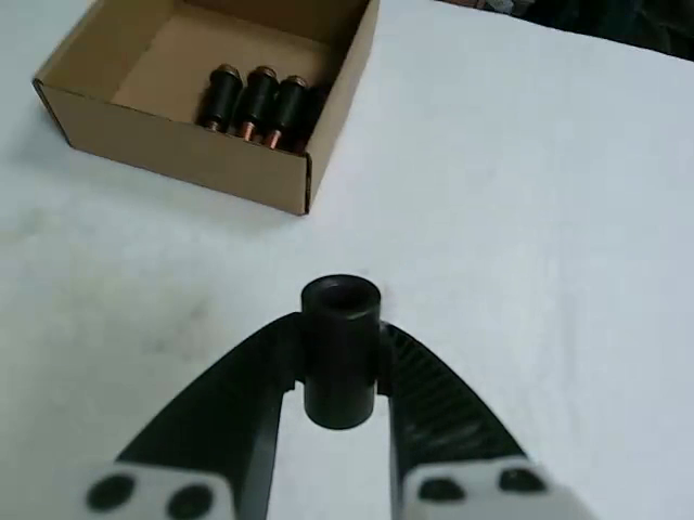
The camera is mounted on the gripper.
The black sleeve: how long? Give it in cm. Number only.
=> 4.4
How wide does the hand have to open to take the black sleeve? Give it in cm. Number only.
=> 2.1
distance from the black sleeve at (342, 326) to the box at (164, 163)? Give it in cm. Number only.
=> 22.4
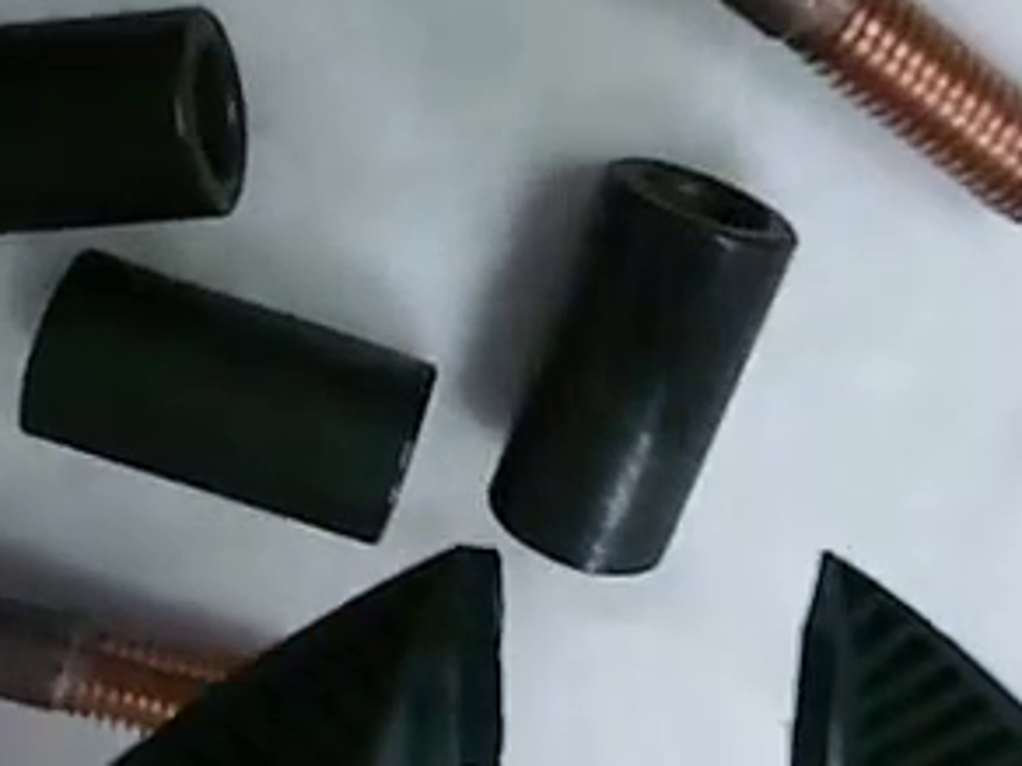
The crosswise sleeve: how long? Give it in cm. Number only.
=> 3.5
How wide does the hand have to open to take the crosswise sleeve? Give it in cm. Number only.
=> 1.8
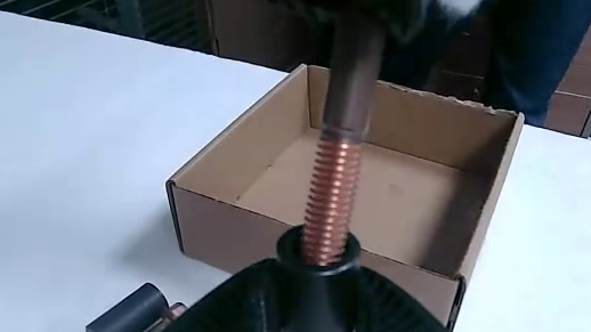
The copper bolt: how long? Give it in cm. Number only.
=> 5.6
